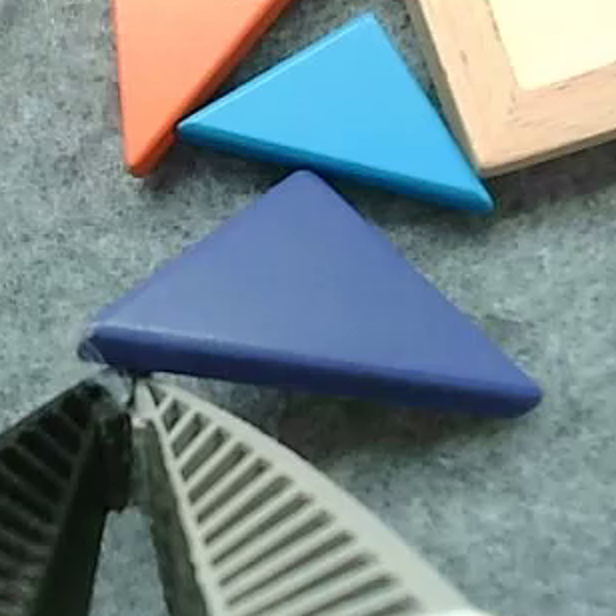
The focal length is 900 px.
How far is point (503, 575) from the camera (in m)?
0.13
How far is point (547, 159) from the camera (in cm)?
13.3
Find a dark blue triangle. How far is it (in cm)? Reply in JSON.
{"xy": [295, 297], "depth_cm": 12.0}
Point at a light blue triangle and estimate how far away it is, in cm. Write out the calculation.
Position in the image: (345, 109)
Endpoints: (333, 172), (372, 17)
Apparent size = sqrt((372 - 333)^2 + (172 - 17)^2) = 160 px
Real size: about 2.5 cm
Distance from the camera = focal length * real size / apparent size = 900 * 2.5 / 160 = 14.1 cm
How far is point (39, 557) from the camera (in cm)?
9.4
